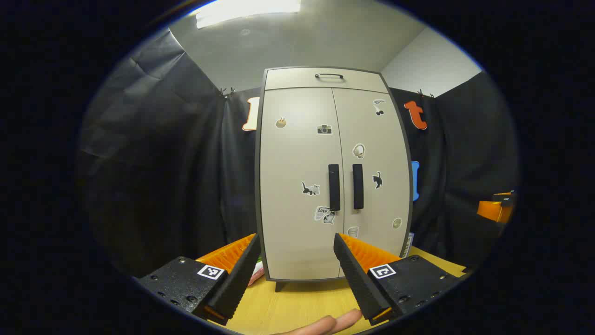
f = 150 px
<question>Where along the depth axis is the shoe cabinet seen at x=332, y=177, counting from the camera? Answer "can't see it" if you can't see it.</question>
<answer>382 millimeters</answer>
